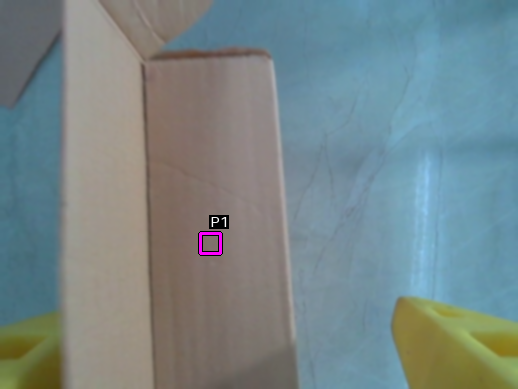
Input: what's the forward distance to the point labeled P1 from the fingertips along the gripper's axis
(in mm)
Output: 7 mm
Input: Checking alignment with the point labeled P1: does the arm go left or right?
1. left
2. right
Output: 1.
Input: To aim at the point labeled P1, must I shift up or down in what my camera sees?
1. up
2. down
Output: 1.
